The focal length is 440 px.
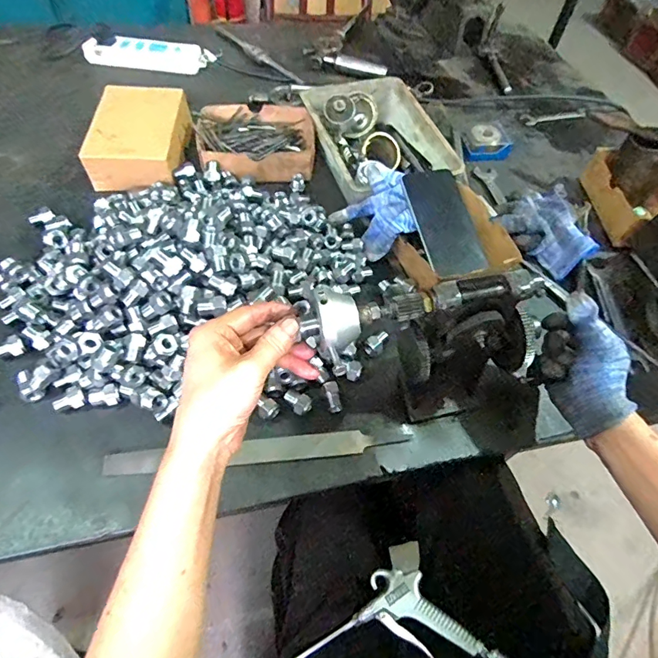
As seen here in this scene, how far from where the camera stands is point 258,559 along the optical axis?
0.949 m

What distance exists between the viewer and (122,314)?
0.463 metres

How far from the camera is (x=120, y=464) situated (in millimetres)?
424

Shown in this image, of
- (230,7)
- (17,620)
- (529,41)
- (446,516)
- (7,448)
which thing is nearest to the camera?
(17,620)

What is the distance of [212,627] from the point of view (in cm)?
82.6

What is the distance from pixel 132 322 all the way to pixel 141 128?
0.331 m

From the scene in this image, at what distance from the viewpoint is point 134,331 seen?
1.494 ft

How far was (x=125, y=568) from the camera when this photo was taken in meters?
0.268

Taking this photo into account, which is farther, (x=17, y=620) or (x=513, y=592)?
(x=513, y=592)

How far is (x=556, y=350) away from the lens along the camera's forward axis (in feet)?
1.468

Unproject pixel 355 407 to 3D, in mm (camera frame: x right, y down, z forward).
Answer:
(28, 84, 473)

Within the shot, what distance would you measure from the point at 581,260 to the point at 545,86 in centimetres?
52.8

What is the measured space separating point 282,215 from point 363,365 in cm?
22.5

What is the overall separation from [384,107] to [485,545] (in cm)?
67.3

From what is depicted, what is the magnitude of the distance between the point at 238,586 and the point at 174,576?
2.427 ft

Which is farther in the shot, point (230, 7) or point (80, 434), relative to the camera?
point (230, 7)

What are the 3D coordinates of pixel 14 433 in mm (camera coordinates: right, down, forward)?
(-315, 105, 444)

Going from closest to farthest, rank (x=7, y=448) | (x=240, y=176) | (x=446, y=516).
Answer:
(x=7, y=448) → (x=446, y=516) → (x=240, y=176)

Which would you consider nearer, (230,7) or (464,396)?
(464,396)

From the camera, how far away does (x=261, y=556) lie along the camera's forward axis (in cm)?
95.5

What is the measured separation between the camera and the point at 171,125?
64.9 centimetres

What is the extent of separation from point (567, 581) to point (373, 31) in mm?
1027

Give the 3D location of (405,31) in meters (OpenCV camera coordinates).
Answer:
(0.166, -0.641, 0.955)
